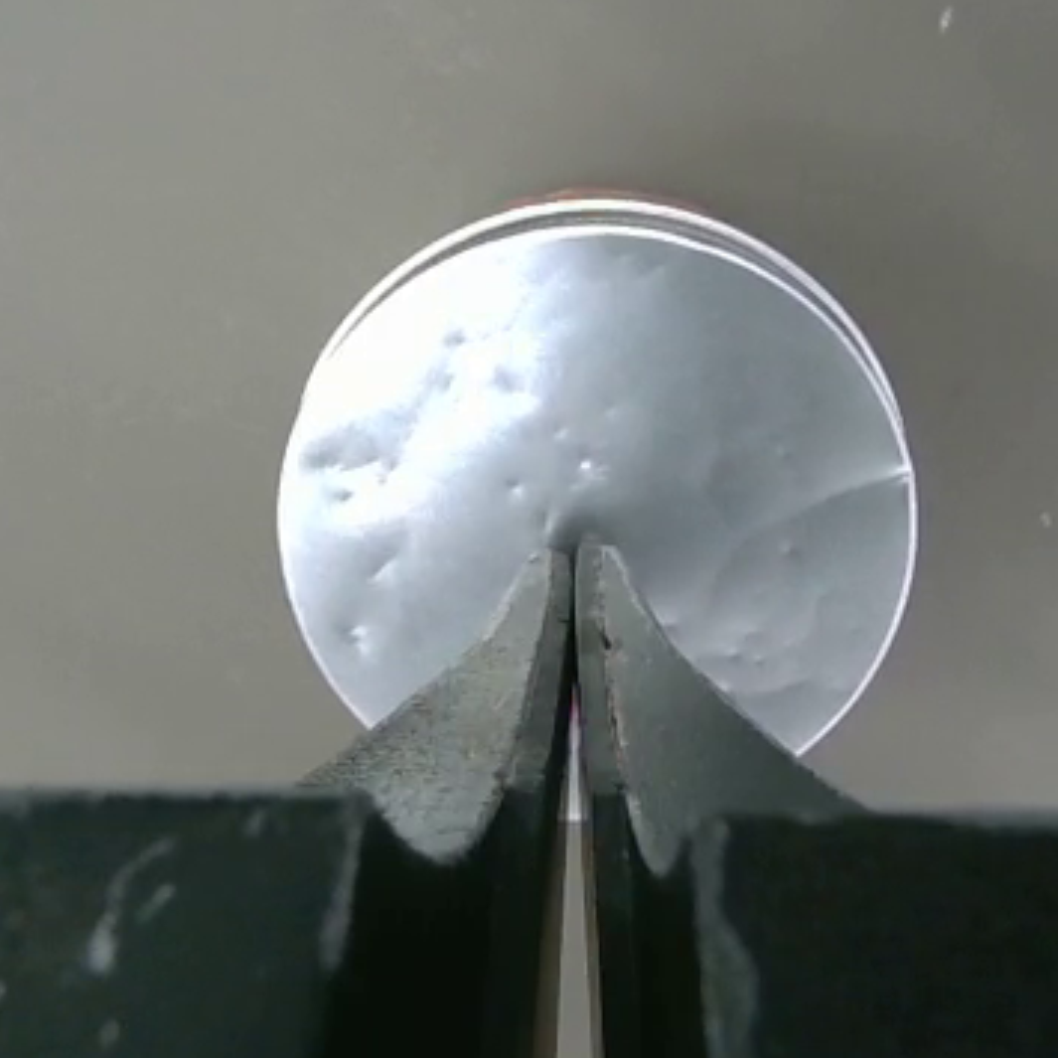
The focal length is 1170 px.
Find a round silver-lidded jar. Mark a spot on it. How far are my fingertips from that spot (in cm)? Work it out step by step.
Where the fingertips would meet: at (575, 577), depth ~ 14.9 cm
Round silver-lidded jar: at (594, 365), depth ~ 14.1 cm
Forward = object depth - fingertip depth = 14.1 - 14.9 = -0.8 cm
Right of the fingertips ~ 0.2 cm
Down from the fingertips ~ -2.7 cm
Straight-line distance = sqrt(forward**2 + right**2 + down**2) = sqrt((-0.8)**2 + 0.2**2 + (-2.7)**2) = 2.8 cm
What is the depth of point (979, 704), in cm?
22.7
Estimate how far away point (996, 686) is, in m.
0.226
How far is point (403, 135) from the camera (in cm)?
20.0
